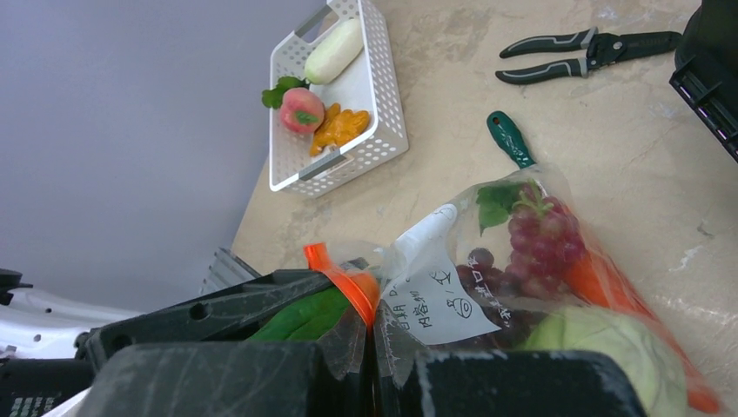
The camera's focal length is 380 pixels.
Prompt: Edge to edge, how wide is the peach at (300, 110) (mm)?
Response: 69 mm

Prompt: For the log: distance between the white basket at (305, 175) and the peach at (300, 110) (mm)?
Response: 125 mm

